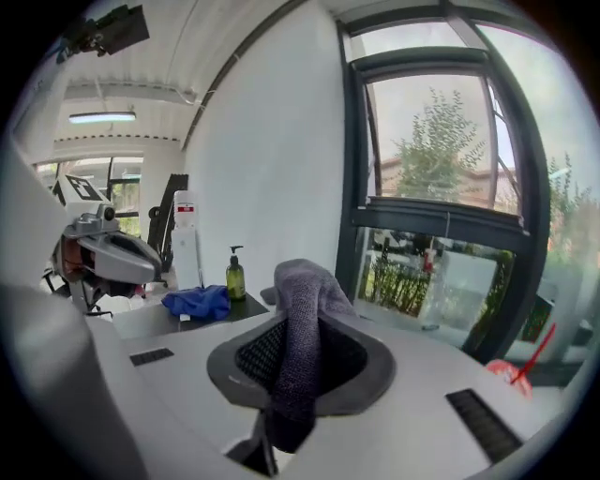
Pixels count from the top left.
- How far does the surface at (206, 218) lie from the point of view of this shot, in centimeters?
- Close to 112.7 centimeters.
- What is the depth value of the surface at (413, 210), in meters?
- 0.428 meters.
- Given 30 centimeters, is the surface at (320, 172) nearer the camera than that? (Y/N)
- N
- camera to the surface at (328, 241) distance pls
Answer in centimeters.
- The surface at (328, 241) sits about 53.5 centimeters away.
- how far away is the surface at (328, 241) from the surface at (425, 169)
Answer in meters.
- Straight line: 0.501 meters.
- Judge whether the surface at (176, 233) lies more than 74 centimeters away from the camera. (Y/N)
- Y
